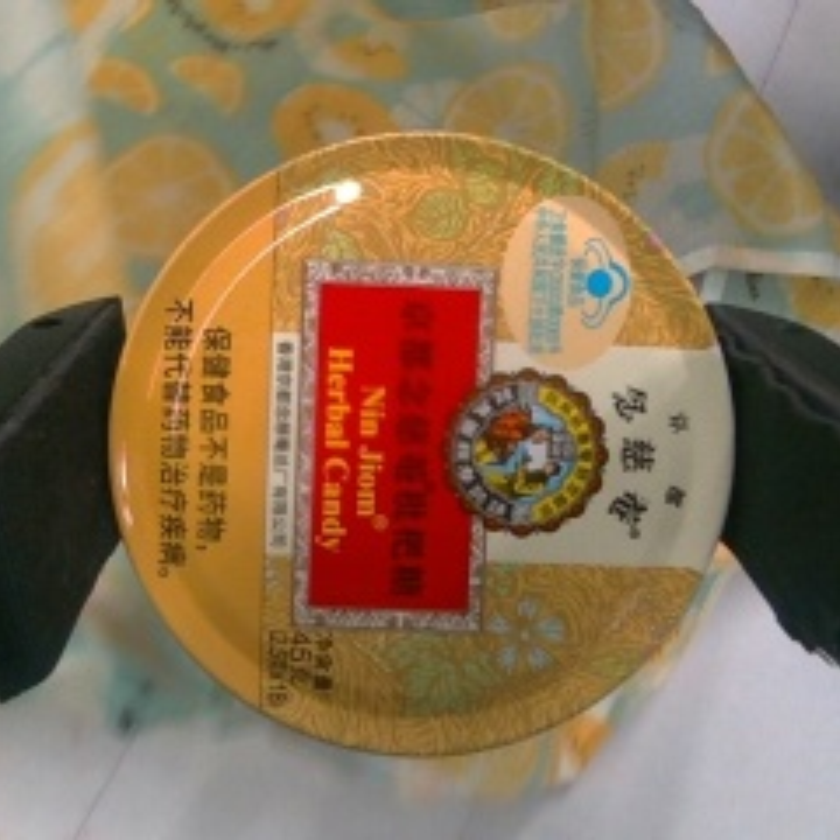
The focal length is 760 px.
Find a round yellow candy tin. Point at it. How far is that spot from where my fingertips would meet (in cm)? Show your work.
Where the fingertips would meet: pixel (390, 387), depth ≈ 10.8 cm
Round yellow candy tin: pixel (421, 418), depth ≈ 7.7 cm
Ahead = object depth − fingertip depth = 7.7 − 10.8 = -3.1 cm
Right of the fingertips ≈ 0.2 cm
Down from the fingertips ≈ 0.4 cm
Distance = √(ahead² + right² + down²) = √((-3.1)² + 0.2² + 0.4²) = 3.1 cm
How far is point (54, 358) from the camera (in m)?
0.079
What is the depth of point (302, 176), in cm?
7.6
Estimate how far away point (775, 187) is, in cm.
25.1
